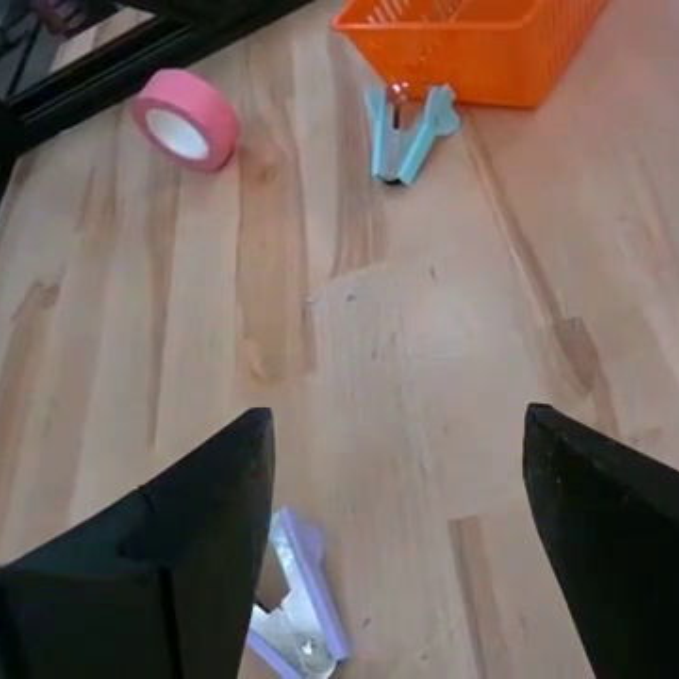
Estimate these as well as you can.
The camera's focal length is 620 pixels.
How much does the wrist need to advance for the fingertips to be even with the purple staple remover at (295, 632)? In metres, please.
0.058 metres
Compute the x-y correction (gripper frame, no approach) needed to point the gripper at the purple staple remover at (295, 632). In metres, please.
Left: 0.029 metres, down: 0.106 metres
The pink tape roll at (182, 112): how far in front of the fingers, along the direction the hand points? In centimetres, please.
28.6 centimetres
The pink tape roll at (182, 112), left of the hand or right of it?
Left
